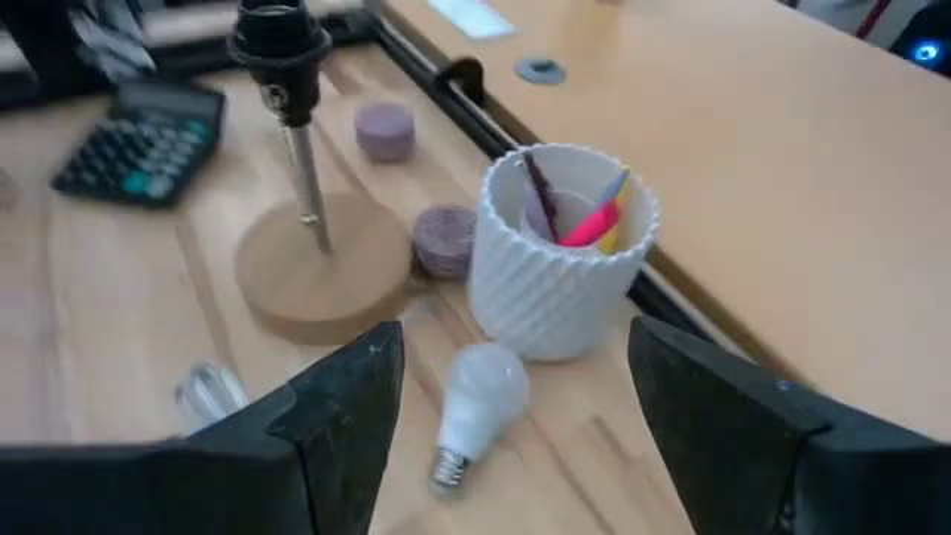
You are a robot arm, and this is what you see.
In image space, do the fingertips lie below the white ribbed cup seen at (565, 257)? yes
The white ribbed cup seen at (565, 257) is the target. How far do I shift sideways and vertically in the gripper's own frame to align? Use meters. right by 0.044; down by 0.043
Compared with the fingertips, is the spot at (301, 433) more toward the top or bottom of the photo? bottom
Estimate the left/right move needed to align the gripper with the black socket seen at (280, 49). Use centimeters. left by 10.9
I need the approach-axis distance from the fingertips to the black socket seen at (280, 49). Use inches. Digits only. 6.7
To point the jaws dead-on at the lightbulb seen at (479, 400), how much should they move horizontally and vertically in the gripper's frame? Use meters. left by 0.007; down by 0.135
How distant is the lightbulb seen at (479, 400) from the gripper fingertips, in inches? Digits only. 8.3
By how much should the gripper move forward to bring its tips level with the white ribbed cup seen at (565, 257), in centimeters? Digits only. 17.5
